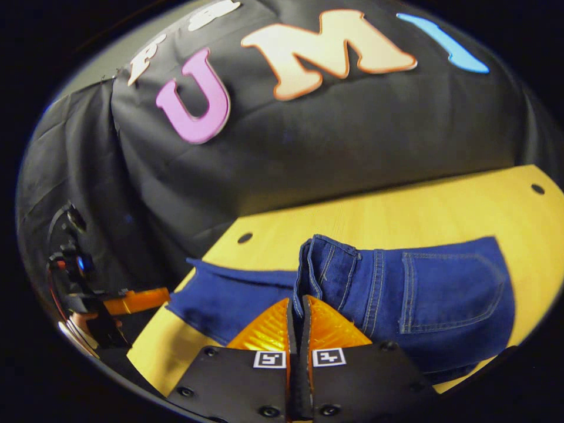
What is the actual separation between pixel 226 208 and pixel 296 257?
0.340 metres

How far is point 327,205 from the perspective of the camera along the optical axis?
504 millimetres

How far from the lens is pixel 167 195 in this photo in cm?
63.4

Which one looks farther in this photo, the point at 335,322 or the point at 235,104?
the point at 235,104

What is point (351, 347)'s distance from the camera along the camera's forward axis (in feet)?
0.187

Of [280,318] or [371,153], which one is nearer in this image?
[280,318]

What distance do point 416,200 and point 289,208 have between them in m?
0.365

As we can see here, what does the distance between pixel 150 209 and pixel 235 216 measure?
0.458m

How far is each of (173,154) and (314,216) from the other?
507 mm

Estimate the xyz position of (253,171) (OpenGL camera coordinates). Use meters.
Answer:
(-0.079, 0.124, -0.498)

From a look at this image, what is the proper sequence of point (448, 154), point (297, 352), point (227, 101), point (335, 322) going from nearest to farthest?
point (297, 352) → point (335, 322) → point (448, 154) → point (227, 101)

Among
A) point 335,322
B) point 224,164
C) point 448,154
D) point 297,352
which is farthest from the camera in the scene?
point 224,164

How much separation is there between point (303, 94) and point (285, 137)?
0.417 feet

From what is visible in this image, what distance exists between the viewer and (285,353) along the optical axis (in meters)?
0.059

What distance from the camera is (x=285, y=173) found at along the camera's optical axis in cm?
47.7

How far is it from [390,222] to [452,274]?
8.03 inches

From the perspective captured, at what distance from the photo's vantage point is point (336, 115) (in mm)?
351

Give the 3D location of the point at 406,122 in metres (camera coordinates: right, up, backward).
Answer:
(0.270, 0.229, -0.302)

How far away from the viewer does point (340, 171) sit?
432 mm

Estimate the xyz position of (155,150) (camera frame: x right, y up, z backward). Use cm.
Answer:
(-46.2, 25.2, -52.8)

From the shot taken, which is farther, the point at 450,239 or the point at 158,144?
the point at 158,144

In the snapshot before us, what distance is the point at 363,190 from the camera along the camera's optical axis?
0.454 meters

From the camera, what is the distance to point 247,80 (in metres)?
0.349
